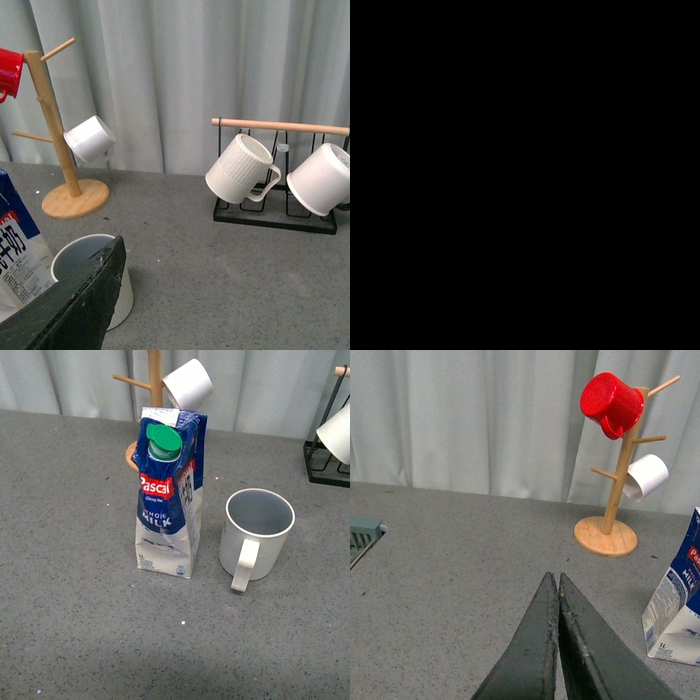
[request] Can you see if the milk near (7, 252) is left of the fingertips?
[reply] yes
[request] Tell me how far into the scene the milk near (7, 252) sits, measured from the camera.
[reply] 29.9 centimetres from the camera.
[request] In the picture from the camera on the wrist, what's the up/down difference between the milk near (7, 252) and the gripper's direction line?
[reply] Should be 14.7 centimetres down.
